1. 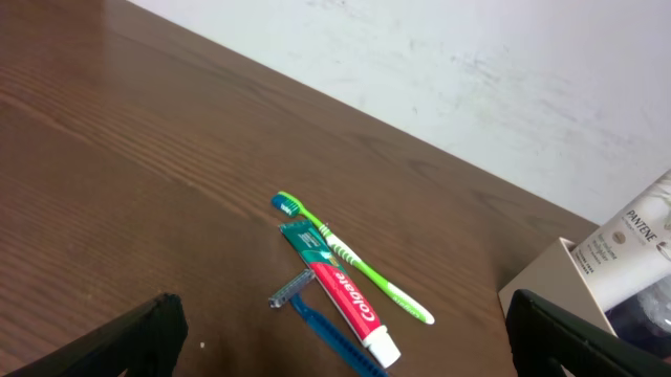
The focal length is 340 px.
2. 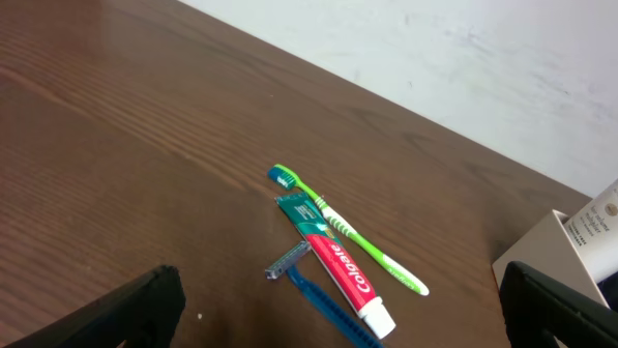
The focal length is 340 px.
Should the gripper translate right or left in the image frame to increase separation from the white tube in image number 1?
Left.
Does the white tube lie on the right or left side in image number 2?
Right.
